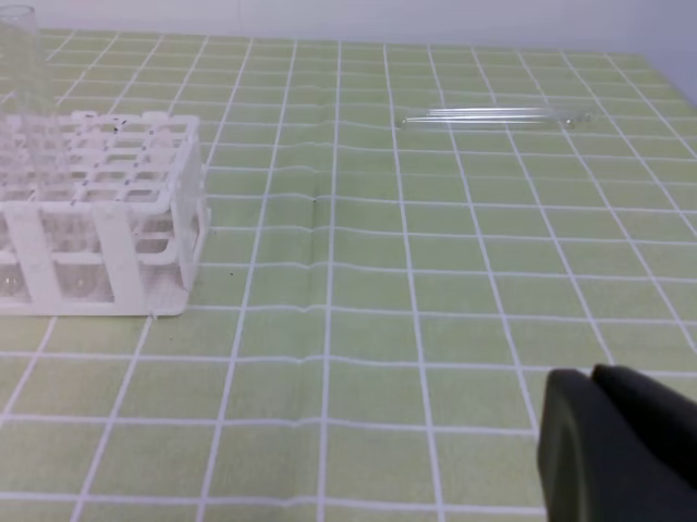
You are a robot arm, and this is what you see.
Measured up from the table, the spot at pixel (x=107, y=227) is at 5.3 centimetres.
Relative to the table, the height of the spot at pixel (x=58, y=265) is 2.6 centimetres.
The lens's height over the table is 22.9 centimetres.
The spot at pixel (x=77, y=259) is 3.3 centimetres above the table.
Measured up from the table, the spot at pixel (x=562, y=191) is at 0.0 centimetres.
